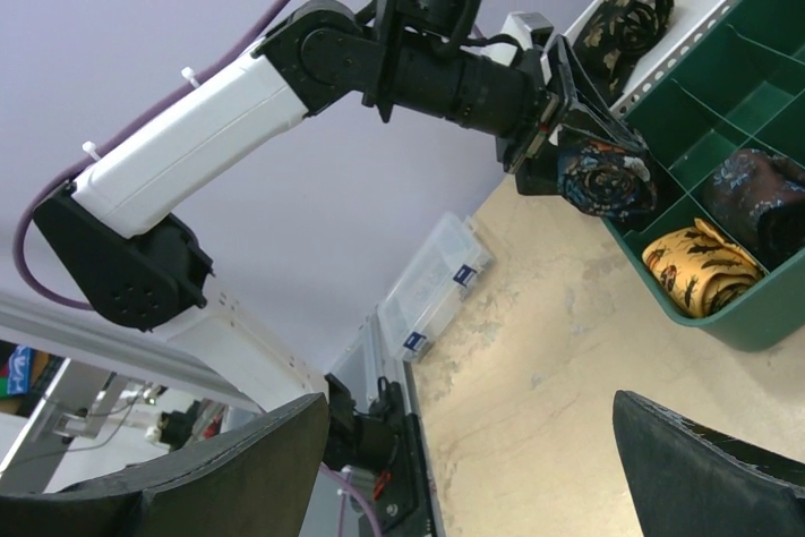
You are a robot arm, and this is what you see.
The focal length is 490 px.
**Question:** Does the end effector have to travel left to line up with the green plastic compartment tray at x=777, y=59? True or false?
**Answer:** false

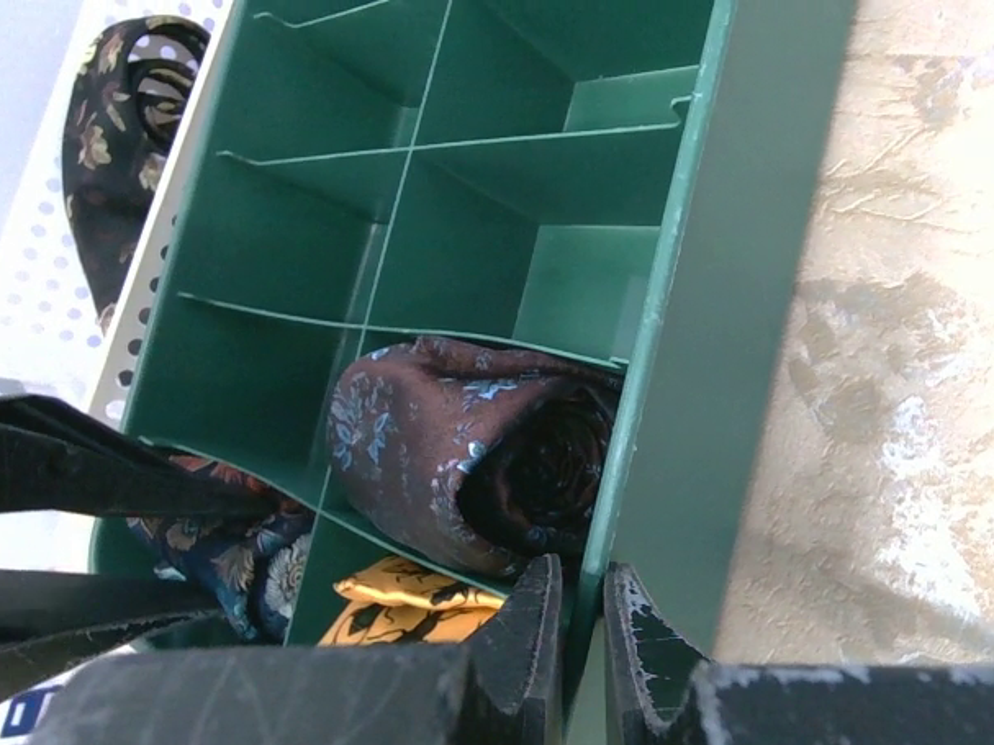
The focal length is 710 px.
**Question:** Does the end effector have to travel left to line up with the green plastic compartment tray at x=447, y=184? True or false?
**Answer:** true

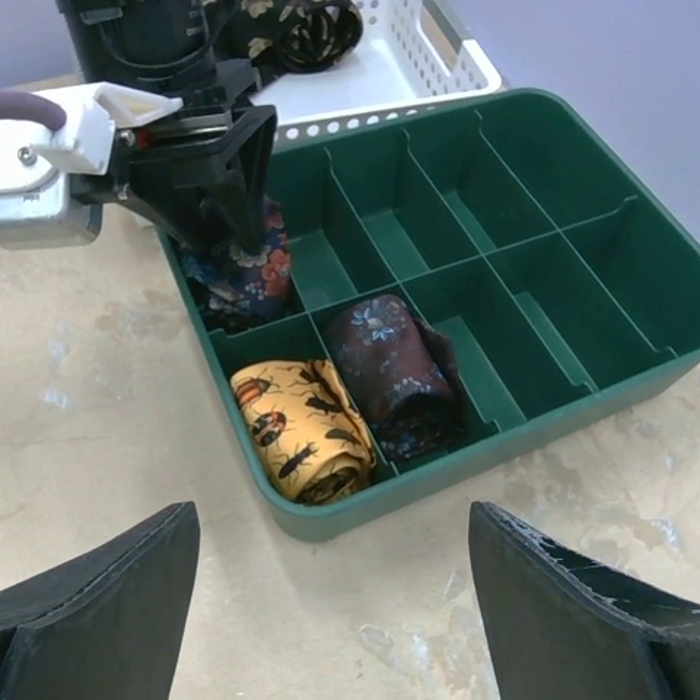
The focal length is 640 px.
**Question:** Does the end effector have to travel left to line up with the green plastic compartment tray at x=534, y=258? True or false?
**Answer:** false

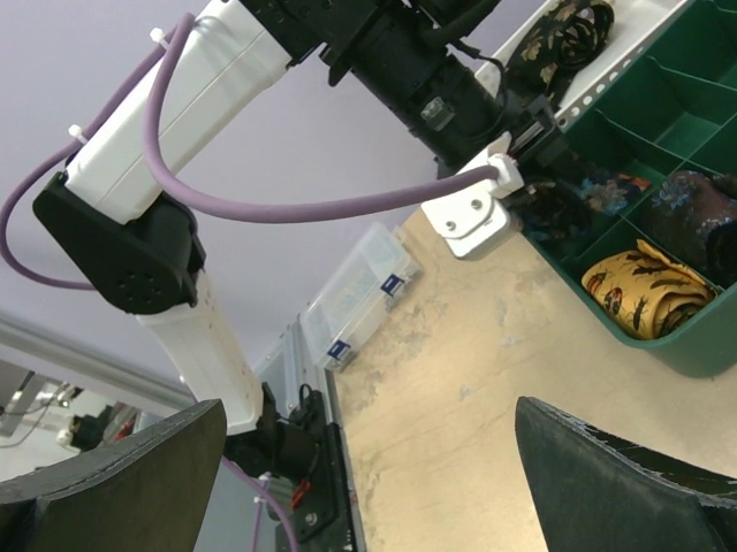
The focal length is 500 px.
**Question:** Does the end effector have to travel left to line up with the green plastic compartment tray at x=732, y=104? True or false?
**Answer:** false

